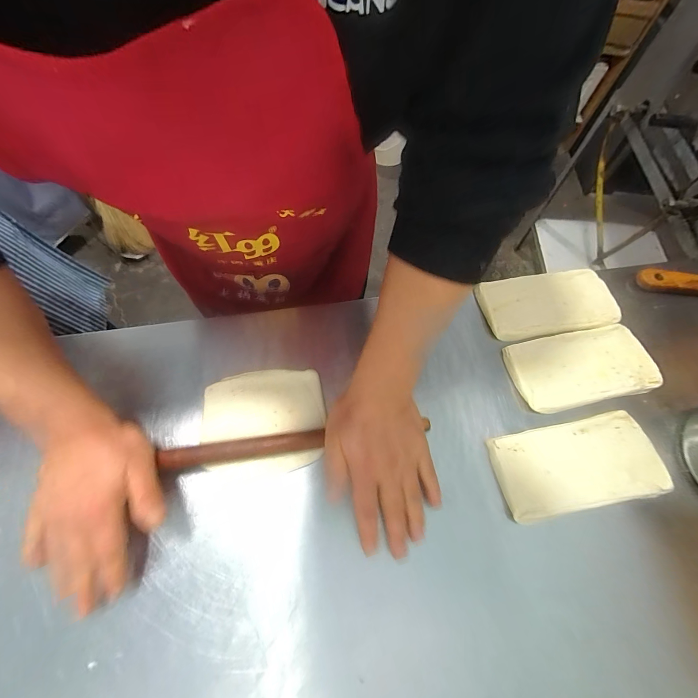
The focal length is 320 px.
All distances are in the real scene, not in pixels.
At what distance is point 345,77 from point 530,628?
467 millimetres

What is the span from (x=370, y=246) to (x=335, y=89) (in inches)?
18.55

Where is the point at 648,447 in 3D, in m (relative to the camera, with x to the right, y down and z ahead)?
(0.341, 0.113, 0.368)

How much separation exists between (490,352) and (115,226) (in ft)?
5.270

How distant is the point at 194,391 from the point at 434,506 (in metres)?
0.304

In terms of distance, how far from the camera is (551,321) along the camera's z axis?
432 millimetres

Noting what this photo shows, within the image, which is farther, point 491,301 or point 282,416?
point 491,301

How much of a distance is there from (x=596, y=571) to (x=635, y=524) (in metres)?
0.085

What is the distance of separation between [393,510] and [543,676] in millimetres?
192

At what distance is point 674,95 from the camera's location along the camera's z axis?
766 mm

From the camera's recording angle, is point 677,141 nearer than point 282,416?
No

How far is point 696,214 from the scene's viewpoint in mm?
707

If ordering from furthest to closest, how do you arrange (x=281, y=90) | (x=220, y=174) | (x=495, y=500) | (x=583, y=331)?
(x=583, y=331) > (x=495, y=500) > (x=220, y=174) > (x=281, y=90)

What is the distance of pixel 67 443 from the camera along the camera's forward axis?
290 millimetres

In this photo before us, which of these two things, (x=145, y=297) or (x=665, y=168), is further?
(x=145, y=297)

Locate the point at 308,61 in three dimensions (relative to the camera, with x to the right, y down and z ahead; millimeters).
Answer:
(-21, -151, 170)

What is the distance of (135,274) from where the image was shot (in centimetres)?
144.9

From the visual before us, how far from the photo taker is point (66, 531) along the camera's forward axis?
0.287 metres

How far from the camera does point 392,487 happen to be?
31.7 cm

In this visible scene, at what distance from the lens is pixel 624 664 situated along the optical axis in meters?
0.303

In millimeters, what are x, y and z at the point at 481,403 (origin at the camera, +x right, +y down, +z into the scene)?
(163, 67, 399)

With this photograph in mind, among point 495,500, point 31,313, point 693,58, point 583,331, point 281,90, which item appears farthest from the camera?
point 693,58

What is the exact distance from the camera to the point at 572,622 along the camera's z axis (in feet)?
1.015
